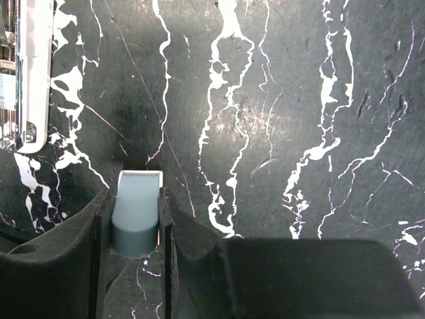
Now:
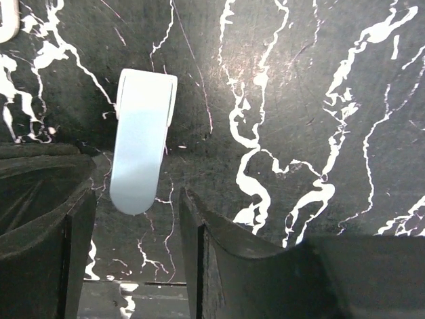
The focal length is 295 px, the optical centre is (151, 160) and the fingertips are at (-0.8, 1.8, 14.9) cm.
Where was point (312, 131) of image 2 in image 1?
[275, 221]
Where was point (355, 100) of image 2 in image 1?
[306, 198]
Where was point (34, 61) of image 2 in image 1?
[55, 164]
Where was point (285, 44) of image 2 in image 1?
[248, 158]
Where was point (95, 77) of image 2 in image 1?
[102, 176]
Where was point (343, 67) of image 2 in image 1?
[293, 175]
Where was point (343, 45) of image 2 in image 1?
[291, 160]
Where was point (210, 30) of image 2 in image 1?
[191, 147]
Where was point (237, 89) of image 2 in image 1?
[214, 189]
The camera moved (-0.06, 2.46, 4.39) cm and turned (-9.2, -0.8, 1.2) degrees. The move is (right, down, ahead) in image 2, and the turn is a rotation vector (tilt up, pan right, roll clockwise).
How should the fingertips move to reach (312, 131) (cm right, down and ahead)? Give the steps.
Match in image 1: (275, 221)
Lens distortion: small
With the camera's turn undone = (275, 221) rotated by (9.2, 0.8, -1.2) degrees = (278, 170)
Shift in y = 170 − 131 = 39 px
Pixels from centre = 170 − 160 = 10 px
Depth = (focal length × move down − pixels from centre × move ahead) ÷ shift = (295 × 2.46 − 10 × 4.39) ÷ 39 = (725.7 − 43.9) ÷ 39 = 681.8 ÷ 39 = 17.5 cm
Right of the camera = (x − centre x) × depth ÷ focal length = (312 − 151) × 17.5 ÷ 295 = 9.6 cm
Down from the camera = (y − centre y) × depth ÷ focal length = (131 − 160) × 17.5 ÷ 295 = -1.7 cm
Offset = (right, down, depth) − fingertips = (9.6, -1.7, 17.5) − (-0.8, 1.8, 14.9) = (10.4, -3.5, 2.6) cm
Between the fingers? no
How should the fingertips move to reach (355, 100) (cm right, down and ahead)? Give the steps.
Match in image 1: (306, 198)
Lens distortion: small
With the camera's turn undone = (306, 198) rotated by (9.2, 0.8, -1.2) degrees = (310, 147)
Shift in y = 147 − 100 = 47 px
Pixels from centre = 147 − 160 = -13 px
Depth = (focal length × move down − pixels from centre × move ahead) ÷ shift = (295 × 2.46 − (-13) × 4.39) ÷ 47 = (725.7 − (-57.07)) ÷ 47 = 782.77 ÷ 47 = 16.7 cm
Right of the camera ≈ 11.7 cm
Down from the camera ≈ -3.5 cm
Offset = (right, down, depth) − fingertips = (11.7, -3.5, 16.7) − (-0.8, 1.8, 14.9) = (12.5, -5.3, 1.8) cm
Between the fingers? no
